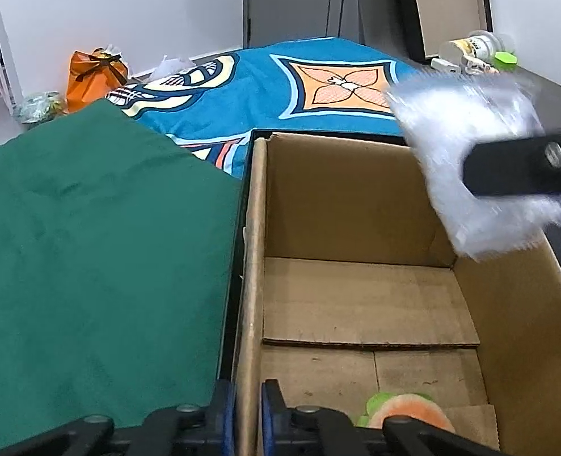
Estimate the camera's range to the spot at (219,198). The distance from the camera to the spot at (219,198) is 35.7 centimeters.
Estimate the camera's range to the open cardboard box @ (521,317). The distance from the camera to the open cardboard box @ (521,317) is 20.2 centimeters.
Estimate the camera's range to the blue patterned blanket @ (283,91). The distance from the camera to the blue patterned blanket @ (283,91) is 50.9 centimeters.
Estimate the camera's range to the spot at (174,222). The distance from the camera to the spot at (174,222) is 33.5 centimeters.
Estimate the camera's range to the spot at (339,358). The distance from the camera to the spot at (339,358) is 23.9 centimeters.
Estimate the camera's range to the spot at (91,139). The distance from the camera to the spot at (91,139) is 42.5 centimeters.
